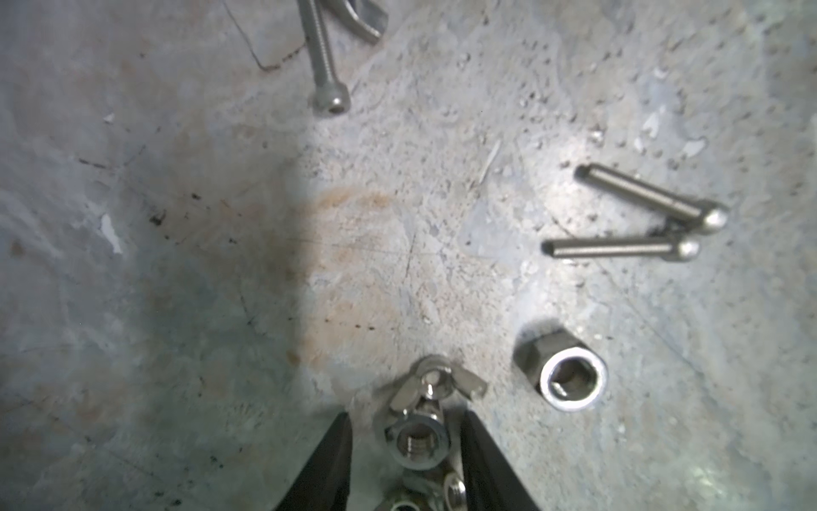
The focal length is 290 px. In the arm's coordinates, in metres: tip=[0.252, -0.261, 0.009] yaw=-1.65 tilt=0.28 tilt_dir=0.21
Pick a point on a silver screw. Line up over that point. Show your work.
Silver screw: at (704, 215)
Spot straight below the gripper: (405, 420)
Gap right in the picture ≈ 0.082 m
Gap up in the picture ≈ 0.064 m
Picture right, in the arm's axes = (cos(yaw), sin(yaw)) = (cos(-1.65), sin(-1.65)) = (-0.079, -0.997)
Picture up, in the arm's axes = (-sin(yaw), cos(yaw)) = (0.997, -0.079)
Move = gap right × picture right + gap up × picture up = 0.082 × (-0.079, -0.997) + 0.064 × (0.997, -0.079) = (0.057, -0.087) m
New position = tip + move = (0.252, -0.261) + (0.057, -0.087) = (0.309, -0.348) m
Length of the move = √(0.057² + (-0.087)²) = 0.104 m
Already lined up (within 0.02 m)? 0.104 ≥ 0.02, so no
